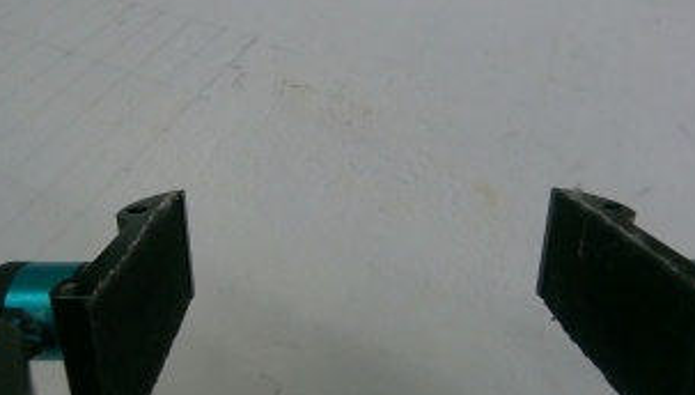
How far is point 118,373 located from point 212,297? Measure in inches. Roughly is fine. They're about 3 inches apart.
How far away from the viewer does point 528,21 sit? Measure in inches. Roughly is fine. Somewhere near 10 inches.
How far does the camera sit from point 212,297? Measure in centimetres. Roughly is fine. It's about 15 centimetres away.
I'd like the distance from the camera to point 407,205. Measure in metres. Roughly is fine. It's 0.17 metres away.
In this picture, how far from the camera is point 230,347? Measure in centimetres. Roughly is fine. 14 centimetres.
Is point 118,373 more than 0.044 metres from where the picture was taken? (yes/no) Yes
